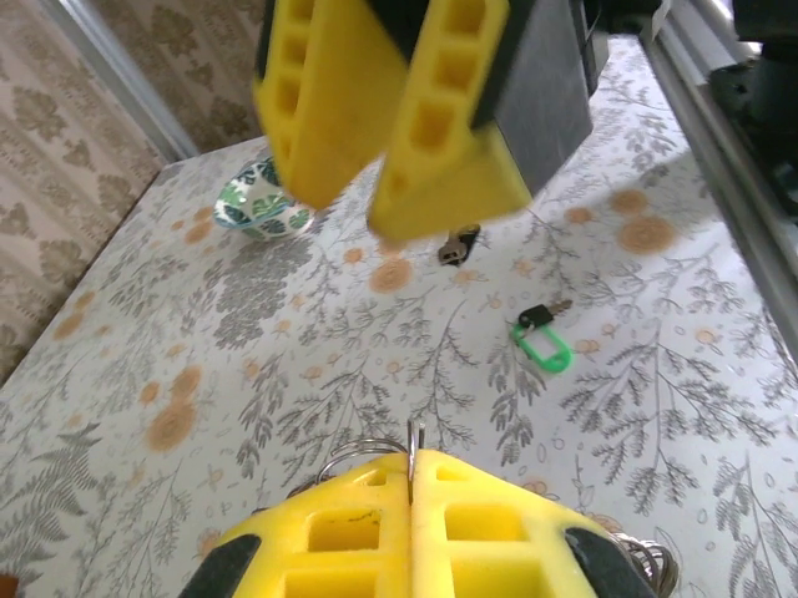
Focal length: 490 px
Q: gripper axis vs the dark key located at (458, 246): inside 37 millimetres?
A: No.
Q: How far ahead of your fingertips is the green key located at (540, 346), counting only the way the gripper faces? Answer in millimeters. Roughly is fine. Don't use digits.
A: Two hundred eight millimetres.
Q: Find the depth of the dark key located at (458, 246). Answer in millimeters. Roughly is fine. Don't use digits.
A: Four hundred ten millimetres.
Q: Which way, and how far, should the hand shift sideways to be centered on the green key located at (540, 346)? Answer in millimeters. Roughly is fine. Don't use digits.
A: Right by eighty-nine millimetres.
